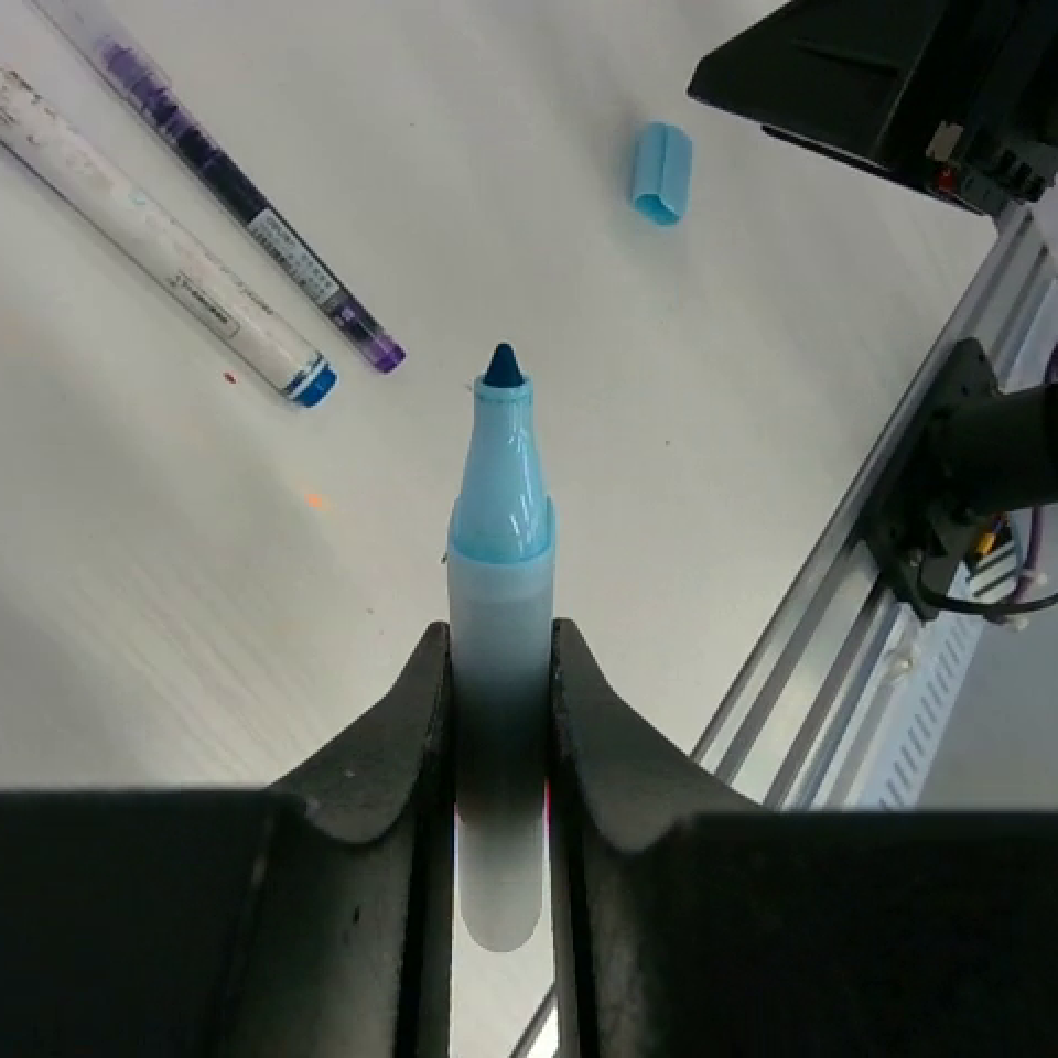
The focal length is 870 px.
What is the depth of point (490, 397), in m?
0.105
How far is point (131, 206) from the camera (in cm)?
21.8
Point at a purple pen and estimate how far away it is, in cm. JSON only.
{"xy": [117, 49], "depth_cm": 23.0}
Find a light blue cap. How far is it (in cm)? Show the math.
Position in the image: (666, 148)
Edges: (656, 222), (668, 124)
Size in pixels = √((668 − 656)² + (222 − 124)²) = 99 px
Real size ≈ 4.2 cm
Distance from the camera = focal length × real size / size in pixels = 870 × 4.2 / 99 = 36.9 cm
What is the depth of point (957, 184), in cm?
24.6
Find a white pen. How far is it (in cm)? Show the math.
Position in the image: (217, 303)
Edges: (75, 208), (114, 165)
Size in pixels = √((114 − 75)² + (208 − 165)²) = 58 px
Real size ≈ 1.4 cm
Distance from the camera = focal length × real size / size in pixels = 870 × 1.4 / 58 = 21.0 cm
